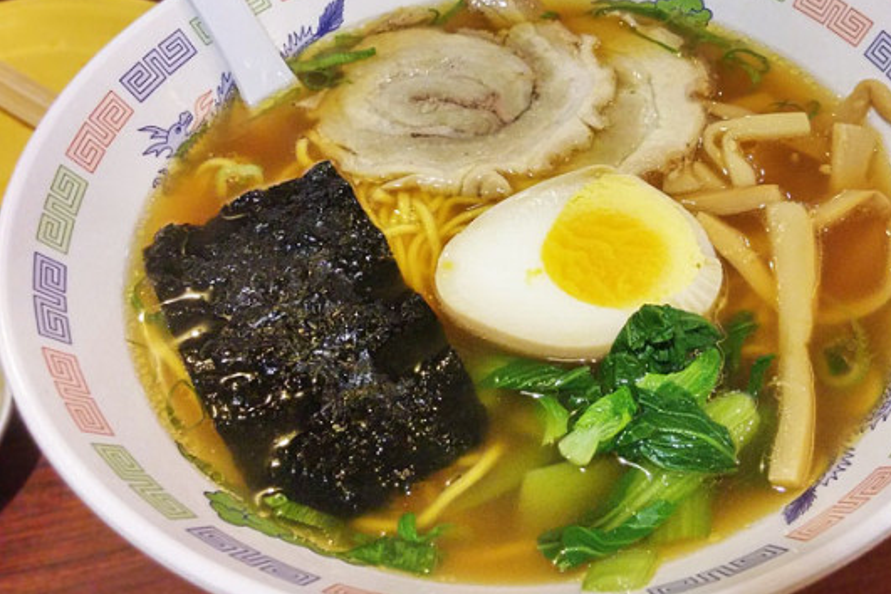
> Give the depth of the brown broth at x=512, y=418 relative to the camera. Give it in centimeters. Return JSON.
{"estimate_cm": 24.3}
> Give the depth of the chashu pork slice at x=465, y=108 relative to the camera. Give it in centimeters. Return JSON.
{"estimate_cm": 30.2}
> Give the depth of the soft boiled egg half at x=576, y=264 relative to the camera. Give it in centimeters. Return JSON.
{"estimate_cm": 25.7}
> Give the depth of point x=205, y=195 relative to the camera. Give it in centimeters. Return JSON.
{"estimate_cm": 28.3}
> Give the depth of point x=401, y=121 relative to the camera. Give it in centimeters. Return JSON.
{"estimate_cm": 30.0}
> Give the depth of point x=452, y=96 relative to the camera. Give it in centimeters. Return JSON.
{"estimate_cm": 30.3}
